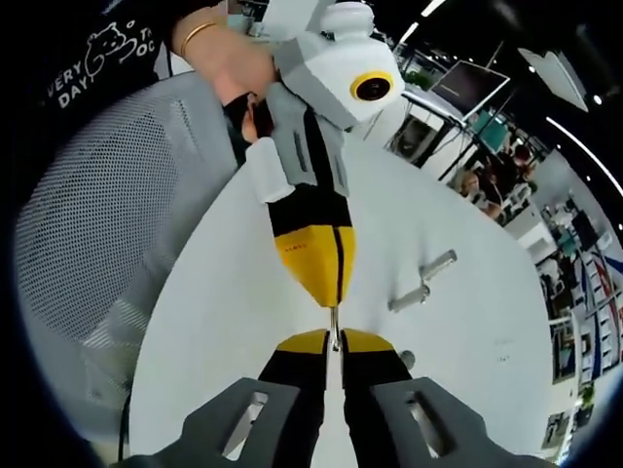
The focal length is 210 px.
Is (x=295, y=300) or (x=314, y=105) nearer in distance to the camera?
(x=314, y=105)

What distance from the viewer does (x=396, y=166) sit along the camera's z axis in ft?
1.51

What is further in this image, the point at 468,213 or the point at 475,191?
the point at 475,191

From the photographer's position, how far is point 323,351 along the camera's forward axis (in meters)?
0.08

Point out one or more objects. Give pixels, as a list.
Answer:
- mesh chair [89,244]
- thin cotter pin [334,328]

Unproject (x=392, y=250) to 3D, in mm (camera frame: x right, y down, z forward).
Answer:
(105, 17, 301)

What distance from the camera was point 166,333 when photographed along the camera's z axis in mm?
145

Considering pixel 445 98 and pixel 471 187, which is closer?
pixel 445 98

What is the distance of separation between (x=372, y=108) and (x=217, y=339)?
23.8 cm

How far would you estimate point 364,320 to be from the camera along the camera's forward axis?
0.738 ft

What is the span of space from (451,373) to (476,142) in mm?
1749

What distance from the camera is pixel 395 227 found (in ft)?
1.09

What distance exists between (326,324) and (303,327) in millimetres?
26

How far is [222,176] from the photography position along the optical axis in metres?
0.28

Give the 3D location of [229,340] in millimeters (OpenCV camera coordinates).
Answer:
(-91, 99, 168)

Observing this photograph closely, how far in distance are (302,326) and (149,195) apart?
0.773 ft

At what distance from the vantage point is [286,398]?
48 mm

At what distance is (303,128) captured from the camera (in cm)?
10.6
